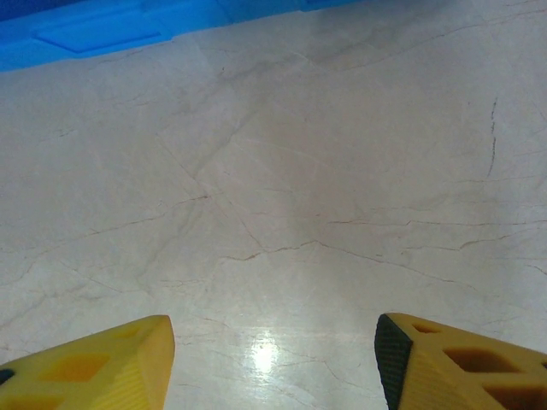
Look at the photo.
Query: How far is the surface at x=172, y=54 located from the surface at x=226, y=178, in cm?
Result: That's roughly 9.5 centimetres.
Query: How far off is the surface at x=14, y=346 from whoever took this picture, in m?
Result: Approximately 0.293 metres.
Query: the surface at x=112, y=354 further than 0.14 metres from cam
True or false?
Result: false
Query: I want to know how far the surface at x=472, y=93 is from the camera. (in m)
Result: Its depth is about 0.197 metres.
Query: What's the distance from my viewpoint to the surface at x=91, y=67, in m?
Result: The depth is 0.248 metres.
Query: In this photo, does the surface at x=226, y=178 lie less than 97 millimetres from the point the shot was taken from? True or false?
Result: false
